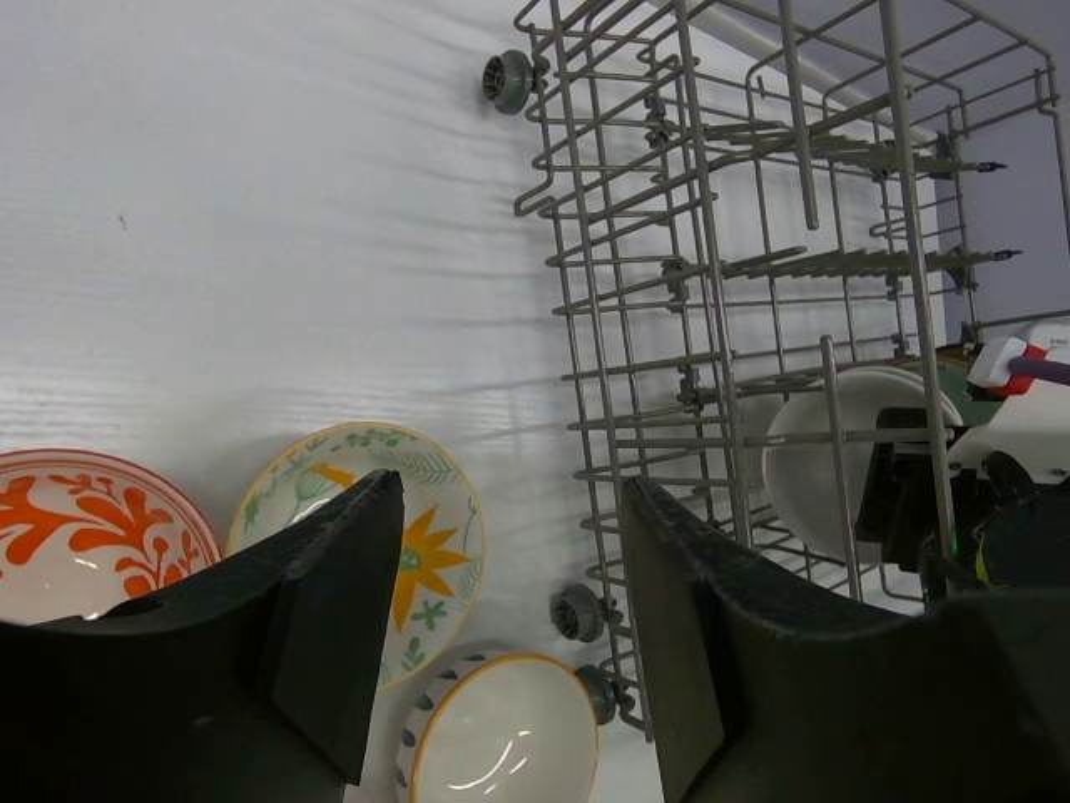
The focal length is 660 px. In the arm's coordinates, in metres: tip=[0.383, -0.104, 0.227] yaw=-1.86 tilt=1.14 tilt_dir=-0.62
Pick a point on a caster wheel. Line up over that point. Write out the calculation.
Caster wheel: at (604, 695)
Going straight down, the gripper lands at: (293, 497)
Gap right in the image ≈ 0.189 m
Gap up in the image ≈ -0.120 m
Image right, in the arm's axes = (cos(yaw), sin(yaw)) = (cos(-1.86), sin(-1.86)) = (-0.285, -0.958)
Image up, in the arm's axes = (-sin(yaw), cos(yaw)) = (0.958, -0.285)
Move = gap right × image right + gap up × image up = 0.189 × (-0.285, -0.958) + (-0.120) × (0.958, -0.285) = (-0.169, -0.147) m
New position = tip + move = (0.383, -0.104) + (-0.169, -0.147) = (0.214, -0.251) m
Length of the move = √((-0.169)² + (-0.147)²) = 0.224 m
Lined up to begin with (within 0.02 m)? 0.224 ≥ 0.02, so no
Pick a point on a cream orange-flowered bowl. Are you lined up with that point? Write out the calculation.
Cream orange-flowered bowl: at (97, 531)
Going straight down, the gripper lands at: (293, 497)
Gap right in the image ≈ -0.076 m
Gap up in the image ≈ -0.014 m
Image right, in the arm's axes = (cos(yaw), sin(yaw)) = (cos(-1.86), sin(-1.86)) = (-0.285, -0.958)
Image up, in the arm's axes = (-sin(yaw), cos(yaw)) = (0.958, -0.285)
Move = gap right × image right + gap up × image up = -0.076 × (-0.285, -0.958) + (-0.014) × (0.958, -0.285) = (0.008, 0.077) m
New position = tip + move = (0.383, -0.104) + (0.008, 0.077) = (0.391, -0.027) m
Length of the move = √(0.008² + 0.077²) = 0.077 m
Lined up (within 0.02 m)? 0.077 ≥ 0.02, so no
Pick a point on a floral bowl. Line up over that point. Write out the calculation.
Floral bowl: at (504, 728)
Going straight down, the gripper lands at: (293, 497)
Gap right in the image ≈ 0.118 m
Gap up in the image ≈ -0.127 m
Image right, in the arm's axes = (cos(yaw), sin(yaw)) = (cos(-1.86), sin(-1.86)) = (-0.285, -0.958)
Image up, in the arm's axes = (-sin(yaw), cos(yaw)) = (0.958, -0.285)
Move = gap right × image right + gap up × image up = 0.118 × (-0.285, -0.958) + (-0.127) × (0.958, -0.285) = (-0.155, -0.077) m
New position = tip + move = (0.383, -0.104) + (-0.155, -0.077) = (0.228, -0.181) m
Length of the move = √((-0.155)² + (-0.077)²) = 0.173 m
Lined up to begin with (within 0.02 m)? 0.173 ≥ 0.02, so no
